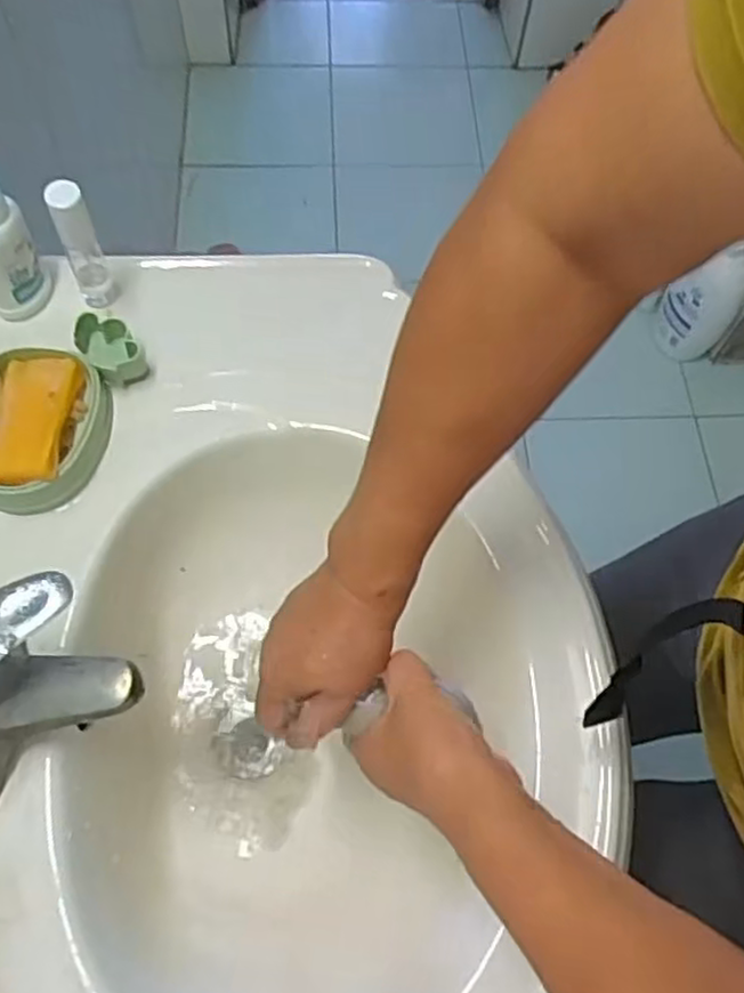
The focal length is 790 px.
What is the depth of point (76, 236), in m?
0.589
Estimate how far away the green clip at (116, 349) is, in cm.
61.4
